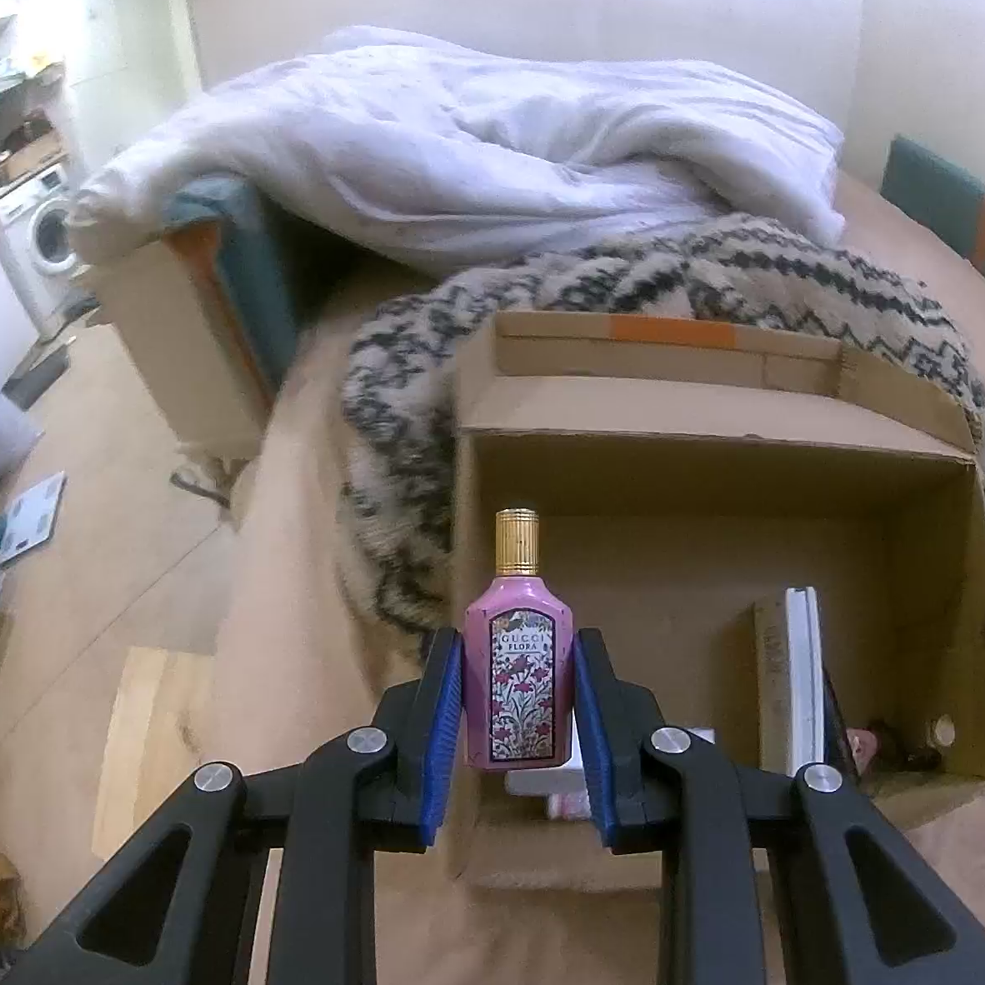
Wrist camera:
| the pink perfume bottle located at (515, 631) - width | 2.3 centimetres |
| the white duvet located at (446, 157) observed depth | 40.8 centimetres |
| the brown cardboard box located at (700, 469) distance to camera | 23.8 centimetres |
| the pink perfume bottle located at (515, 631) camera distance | 10.8 centimetres |
